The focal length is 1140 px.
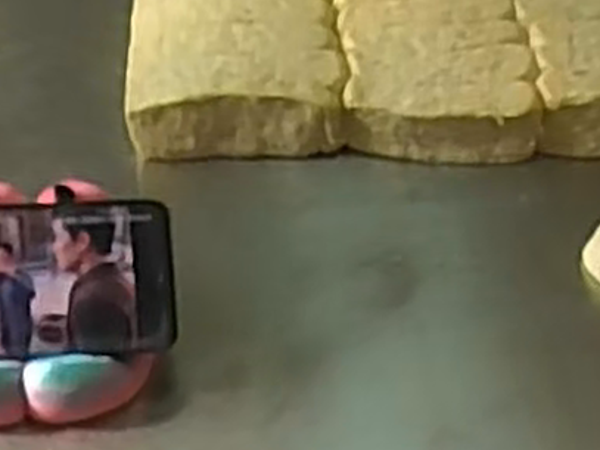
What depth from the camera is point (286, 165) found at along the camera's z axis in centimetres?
73.5

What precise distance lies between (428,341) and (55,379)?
190 millimetres

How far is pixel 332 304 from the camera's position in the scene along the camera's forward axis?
2.112 ft

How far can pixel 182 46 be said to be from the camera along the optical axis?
745 mm

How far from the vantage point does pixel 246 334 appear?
63.3 centimetres

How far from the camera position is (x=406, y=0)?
767 millimetres

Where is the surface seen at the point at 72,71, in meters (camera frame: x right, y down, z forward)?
(-0.150, -0.103, 0.795)

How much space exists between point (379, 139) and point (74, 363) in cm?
24.5

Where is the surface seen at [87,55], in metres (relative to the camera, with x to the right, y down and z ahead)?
(-0.143, -0.116, 0.808)

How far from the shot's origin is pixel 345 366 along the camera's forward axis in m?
0.606

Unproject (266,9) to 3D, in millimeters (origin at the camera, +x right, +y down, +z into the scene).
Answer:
(-21, -141, 757)

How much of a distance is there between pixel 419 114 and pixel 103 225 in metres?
0.223

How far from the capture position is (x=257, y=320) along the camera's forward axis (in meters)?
0.642

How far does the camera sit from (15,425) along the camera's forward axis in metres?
0.583

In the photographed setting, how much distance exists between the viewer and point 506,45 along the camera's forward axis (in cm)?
73.5

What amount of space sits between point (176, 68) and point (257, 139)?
6.9cm

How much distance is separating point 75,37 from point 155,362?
0.305m
